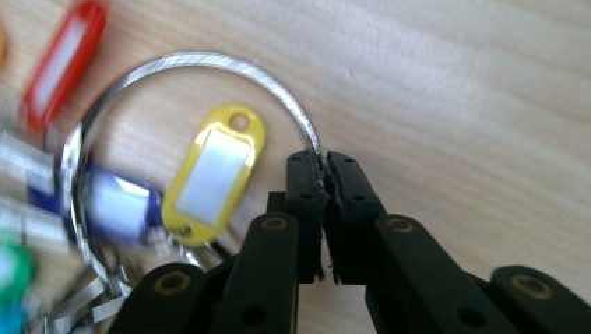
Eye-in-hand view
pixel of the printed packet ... No printed packet in view
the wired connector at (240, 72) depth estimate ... Wired connector not visible
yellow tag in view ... Yes
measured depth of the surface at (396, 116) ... 0.110 meters
